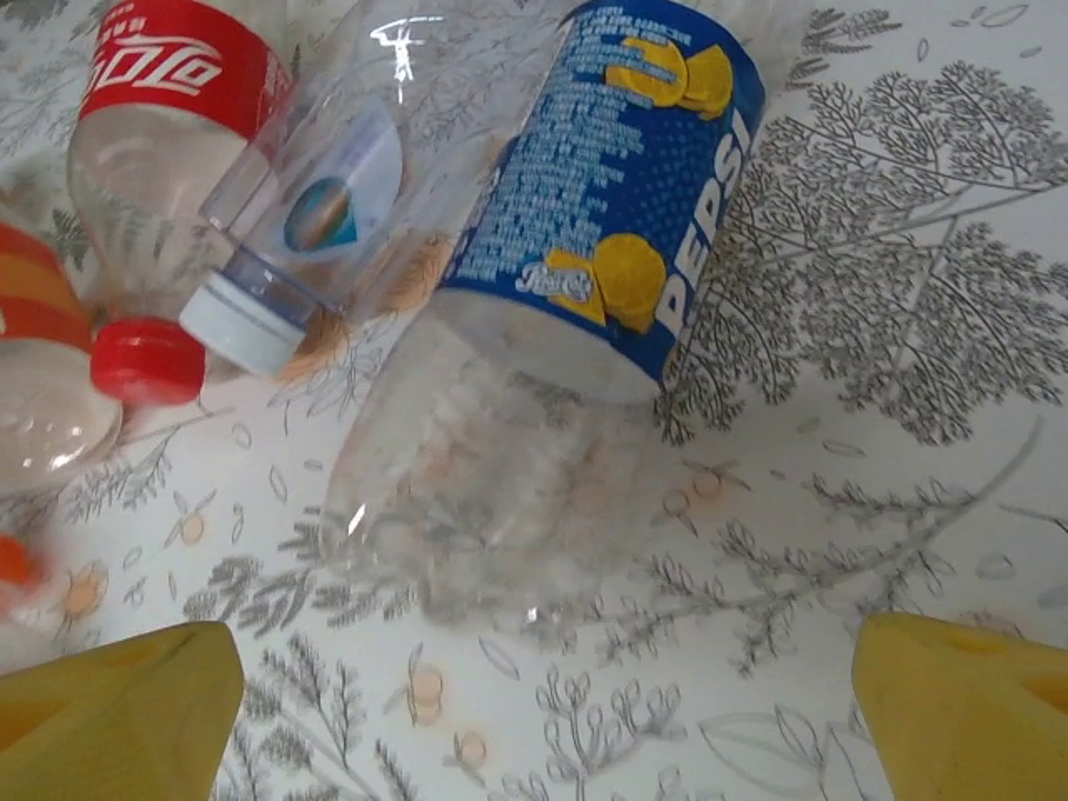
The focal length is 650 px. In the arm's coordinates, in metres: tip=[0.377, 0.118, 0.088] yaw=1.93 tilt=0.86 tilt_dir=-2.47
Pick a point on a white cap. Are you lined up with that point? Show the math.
White cap: at (224, 316)
Spot straight below the gripper: (646, 648)
Offset right in the picture ≈ -0.102 m
Offset up in the picture ≈ 0.087 m
Picture right, in the arm's axes = (cos(yaw), sin(yaw)) = (cos(1.93), sin(1.93)) = (-0.352, 0.936)
Picture up, in the arm's axes = (-sin(yaw), cos(yaw)) = (-0.936, -0.352)
Move = offset right × picture right + offset up × picture up = -0.102 × (-0.352, 0.936) + 0.087 × (-0.936, -0.352) = (-0.046, -0.126) m
Goal = tip + move = (0.377, 0.118) + (-0.046, -0.126) = (0.331, -0.008) m
Length of the move = √((-0.046)² + (-0.126)²) = 0.134 m
Lined up (within 0.02 m)? 0.134 ≥ 0.02, so no
